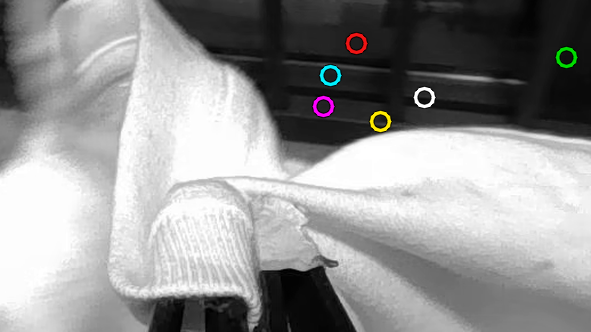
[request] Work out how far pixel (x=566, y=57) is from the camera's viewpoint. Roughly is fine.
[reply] 30 in.
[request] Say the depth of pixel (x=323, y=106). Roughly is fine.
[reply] 34 in.
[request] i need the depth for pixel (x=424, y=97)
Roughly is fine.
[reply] 33 in.
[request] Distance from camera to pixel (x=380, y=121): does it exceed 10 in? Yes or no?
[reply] Yes.
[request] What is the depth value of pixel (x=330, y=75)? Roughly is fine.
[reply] 35 in.
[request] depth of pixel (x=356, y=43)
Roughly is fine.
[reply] 33 in.
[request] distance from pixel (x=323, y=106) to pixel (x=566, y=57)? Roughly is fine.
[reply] 10 in.
